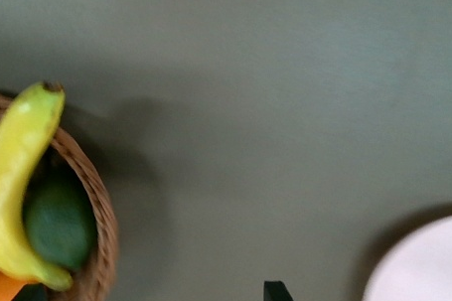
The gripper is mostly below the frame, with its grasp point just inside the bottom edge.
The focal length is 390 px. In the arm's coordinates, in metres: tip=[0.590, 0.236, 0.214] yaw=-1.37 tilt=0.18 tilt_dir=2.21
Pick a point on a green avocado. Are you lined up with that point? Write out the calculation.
Green avocado: at (60, 221)
Going straight down, the gripper lands at: (203, 169)
Gap right in the picture ~ -0.115 m
Gap up in the picture ~ -0.030 m
Picture right, in the arm's axes = (cos(yaw), sin(yaw)) = (cos(-1.37), sin(-1.37)) = (0.199, -0.980)
Picture up, in the arm's axes = (-sin(yaw), cos(yaw)) = (0.980, 0.199)
Move = gap right * picture right + gap up * picture up = -0.115 * (0.199, -0.980) + (-0.030) * (0.980, 0.199) = (-0.052, 0.107) m
New position = tip + move = (0.590, 0.236) + (-0.052, 0.107) = (0.538, 0.343) m
Length of the move = sqrt((-0.052)**2 + 0.107**2) = 0.119 m
Lined up (within 0.02 m)? 0.119 >= 0.02, so no
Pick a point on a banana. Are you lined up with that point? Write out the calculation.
Banana: at (20, 139)
Going straight down, the gripper lands at: (203, 169)
Gap right in the picture ~ -0.127 m
Gap up in the picture ~ 0.044 m
Picture right, in the arm's axes = (cos(yaw), sin(yaw)) = (cos(-1.37), sin(-1.37)) = (0.199, -0.980)
Picture up, in the arm's axes = (-sin(yaw), cos(yaw)) = (0.980, 0.199)
Move = gap right * picture right + gap up * picture up = -0.127 * (0.199, -0.980) + 0.044 * (0.980, 0.199) = (0.018, 0.133) m
New position = tip + move = (0.590, 0.236) + (0.018, 0.133) = (0.608, 0.369) m
Length of the move = sqrt(0.018**2 + 0.133**2) = 0.134 m
Lined up (within 0.02 m)? 0.134 >= 0.02, so no
